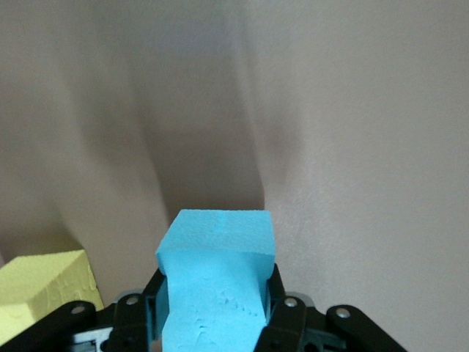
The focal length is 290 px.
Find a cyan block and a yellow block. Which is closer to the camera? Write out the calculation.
Cyan block: pixel (215, 254), depth: about 13.5 cm
Yellow block: pixel (37, 282), depth: about 18.4 cm
Depths: 13.5 < 18.4
Closer to the camera: cyan block
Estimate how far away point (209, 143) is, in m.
0.19
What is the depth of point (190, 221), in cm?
16.6
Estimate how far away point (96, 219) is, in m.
0.21
